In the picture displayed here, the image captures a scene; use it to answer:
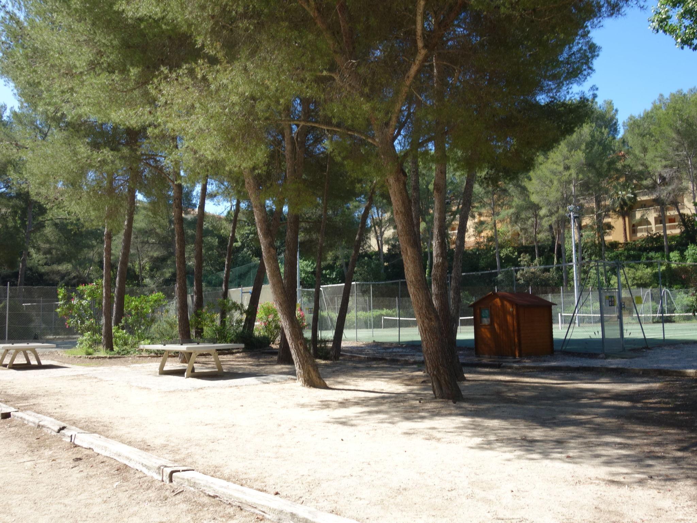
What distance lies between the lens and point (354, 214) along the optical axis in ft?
79.3

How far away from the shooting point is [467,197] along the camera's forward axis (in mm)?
11922

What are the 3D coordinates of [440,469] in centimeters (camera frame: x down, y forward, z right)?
(167, 485, 74)

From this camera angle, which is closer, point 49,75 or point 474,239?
point 49,75

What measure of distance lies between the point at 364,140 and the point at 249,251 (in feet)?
118

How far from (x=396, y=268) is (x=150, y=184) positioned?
3340 centimetres

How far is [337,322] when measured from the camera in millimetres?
15016

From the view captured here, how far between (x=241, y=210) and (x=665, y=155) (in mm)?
31968

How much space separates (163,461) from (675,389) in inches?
302

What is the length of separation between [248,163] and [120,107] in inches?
168

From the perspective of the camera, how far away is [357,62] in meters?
8.93

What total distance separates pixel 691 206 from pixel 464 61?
4491 centimetres

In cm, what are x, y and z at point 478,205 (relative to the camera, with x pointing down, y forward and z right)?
(-454, 4894, 1056)

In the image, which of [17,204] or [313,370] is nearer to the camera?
[313,370]

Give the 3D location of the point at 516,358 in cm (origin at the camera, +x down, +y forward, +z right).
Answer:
(234, 1457, 406)

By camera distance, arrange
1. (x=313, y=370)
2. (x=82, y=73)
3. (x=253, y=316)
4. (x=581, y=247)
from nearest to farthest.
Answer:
(x=313, y=370)
(x=82, y=73)
(x=253, y=316)
(x=581, y=247)

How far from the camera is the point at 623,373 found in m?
11.6

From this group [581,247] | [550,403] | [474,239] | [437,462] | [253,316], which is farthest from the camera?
[474,239]

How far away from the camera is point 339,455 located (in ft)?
17.8

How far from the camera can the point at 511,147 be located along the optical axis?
9984 millimetres

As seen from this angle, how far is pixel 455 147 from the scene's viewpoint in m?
9.20

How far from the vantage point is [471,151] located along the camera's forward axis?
954 cm

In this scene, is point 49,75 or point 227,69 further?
point 49,75
